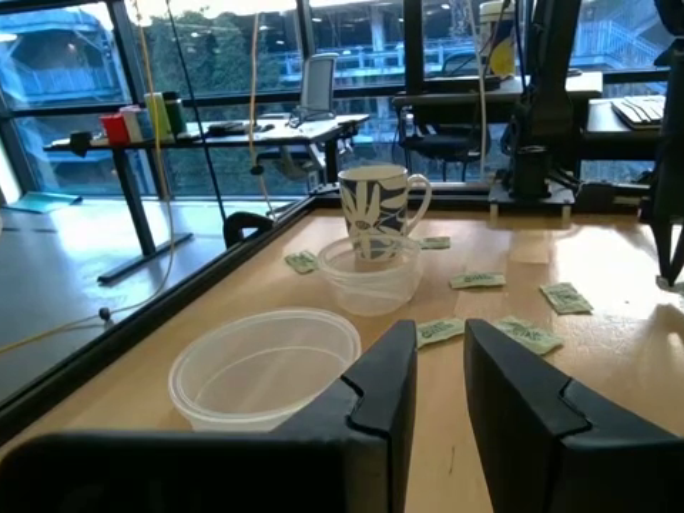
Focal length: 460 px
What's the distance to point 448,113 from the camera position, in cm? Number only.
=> 105.2
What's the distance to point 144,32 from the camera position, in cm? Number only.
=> 327.2
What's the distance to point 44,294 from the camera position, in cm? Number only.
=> 273.4
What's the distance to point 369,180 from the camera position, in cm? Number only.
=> 53.2
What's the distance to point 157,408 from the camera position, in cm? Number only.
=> 36.9
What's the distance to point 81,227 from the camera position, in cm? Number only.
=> 386.3
